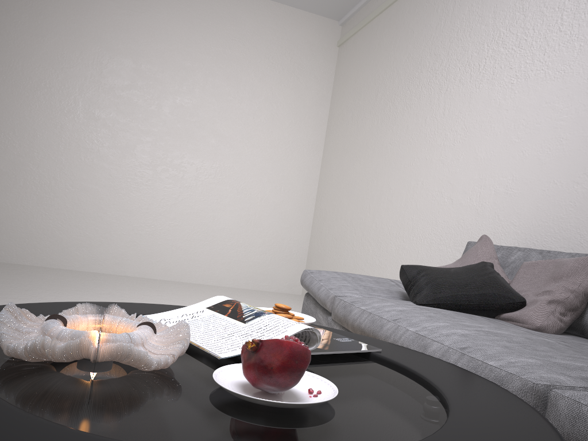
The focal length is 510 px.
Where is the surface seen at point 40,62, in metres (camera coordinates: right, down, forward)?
(-2.64, -1.53, 4.91)

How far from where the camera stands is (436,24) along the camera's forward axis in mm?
3913

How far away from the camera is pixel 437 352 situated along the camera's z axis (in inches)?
52.3

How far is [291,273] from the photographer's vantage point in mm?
5804

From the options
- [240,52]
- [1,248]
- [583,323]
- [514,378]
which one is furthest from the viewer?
[240,52]

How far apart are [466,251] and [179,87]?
383cm

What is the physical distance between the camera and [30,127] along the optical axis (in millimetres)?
4888

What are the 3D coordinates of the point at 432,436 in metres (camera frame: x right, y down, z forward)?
(0.13, 0.24, 0.57)

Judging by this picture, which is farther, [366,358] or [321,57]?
[321,57]

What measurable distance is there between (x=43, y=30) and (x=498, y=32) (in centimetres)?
420

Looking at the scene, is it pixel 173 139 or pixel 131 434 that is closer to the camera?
pixel 131 434

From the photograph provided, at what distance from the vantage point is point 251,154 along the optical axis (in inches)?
221

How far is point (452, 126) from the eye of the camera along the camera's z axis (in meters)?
3.50

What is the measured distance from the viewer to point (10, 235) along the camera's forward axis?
4.85 meters

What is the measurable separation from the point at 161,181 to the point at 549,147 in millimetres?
3881

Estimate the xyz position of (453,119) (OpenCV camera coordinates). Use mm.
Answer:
(955, -701, 3498)

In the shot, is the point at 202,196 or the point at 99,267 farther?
the point at 202,196

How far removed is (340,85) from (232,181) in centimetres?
161

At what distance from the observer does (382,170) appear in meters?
4.40

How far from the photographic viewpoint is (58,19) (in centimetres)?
496

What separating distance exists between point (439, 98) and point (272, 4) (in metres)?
2.85

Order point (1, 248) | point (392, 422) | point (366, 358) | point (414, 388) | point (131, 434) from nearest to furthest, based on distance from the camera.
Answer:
point (131, 434) < point (392, 422) < point (414, 388) < point (366, 358) < point (1, 248)

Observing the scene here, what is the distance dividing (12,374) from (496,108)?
300 centimetres
